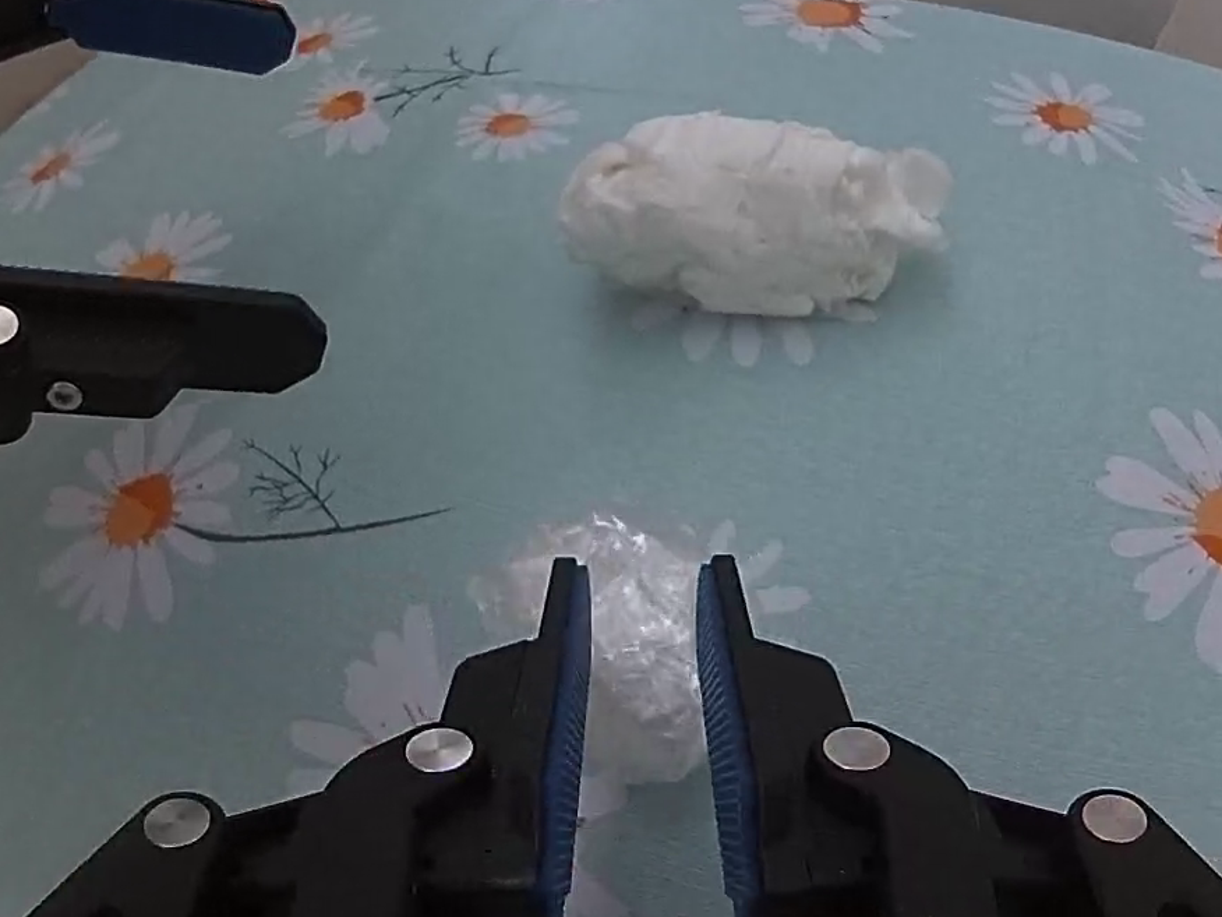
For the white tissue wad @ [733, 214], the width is 0.043 m.
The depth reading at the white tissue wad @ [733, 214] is 0.175 m.
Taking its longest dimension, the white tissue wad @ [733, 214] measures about 0.086 m.
